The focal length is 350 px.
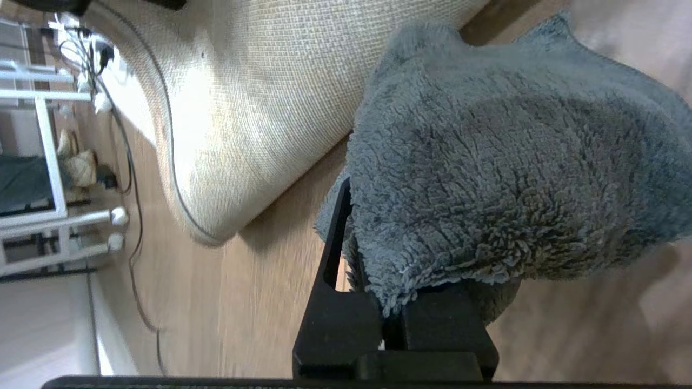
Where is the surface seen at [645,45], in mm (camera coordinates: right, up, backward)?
(152, 79, -178)

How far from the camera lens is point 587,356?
9.20 inches

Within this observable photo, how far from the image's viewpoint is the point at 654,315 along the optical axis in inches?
8.07

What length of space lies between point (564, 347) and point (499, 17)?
0.747ft

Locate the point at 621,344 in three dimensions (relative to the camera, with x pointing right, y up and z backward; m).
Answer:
(0.172, -0.092, -0.219)

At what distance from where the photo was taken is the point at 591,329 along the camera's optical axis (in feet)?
0.753

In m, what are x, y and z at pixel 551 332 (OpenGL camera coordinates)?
(0.144, -0.096, -0.247)

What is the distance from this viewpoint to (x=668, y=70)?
0.571 ft

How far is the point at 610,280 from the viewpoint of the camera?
0.712 ft

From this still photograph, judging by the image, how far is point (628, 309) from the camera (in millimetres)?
213

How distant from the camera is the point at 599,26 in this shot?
187 millimetres

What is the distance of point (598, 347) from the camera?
0.749 feet

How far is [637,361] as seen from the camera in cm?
21.5
